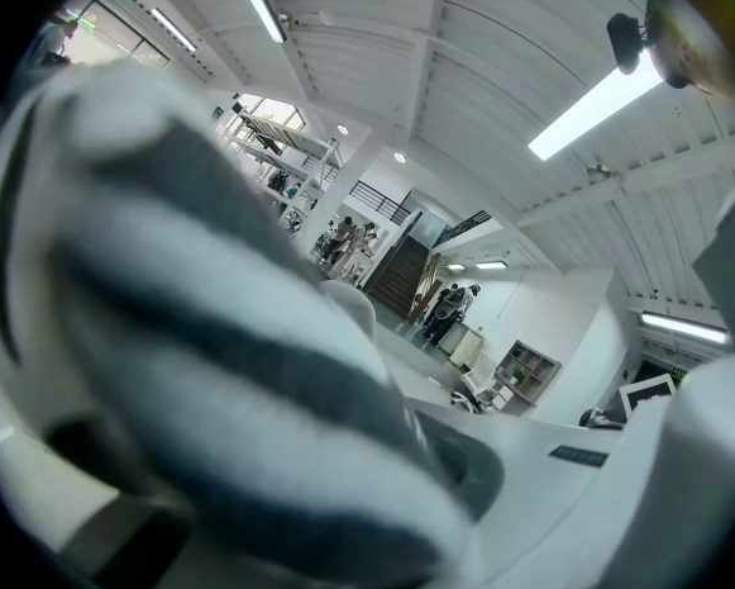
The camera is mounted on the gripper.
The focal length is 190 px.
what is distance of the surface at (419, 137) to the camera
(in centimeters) approx. 223.0 cm
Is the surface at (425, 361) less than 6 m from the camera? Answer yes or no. yes
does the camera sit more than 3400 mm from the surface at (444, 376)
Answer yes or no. no
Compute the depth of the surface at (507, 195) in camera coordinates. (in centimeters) approx. 211.8 cm
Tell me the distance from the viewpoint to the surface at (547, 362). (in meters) approx. 1.796 m
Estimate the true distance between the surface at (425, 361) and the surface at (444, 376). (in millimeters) approx. 410 mm
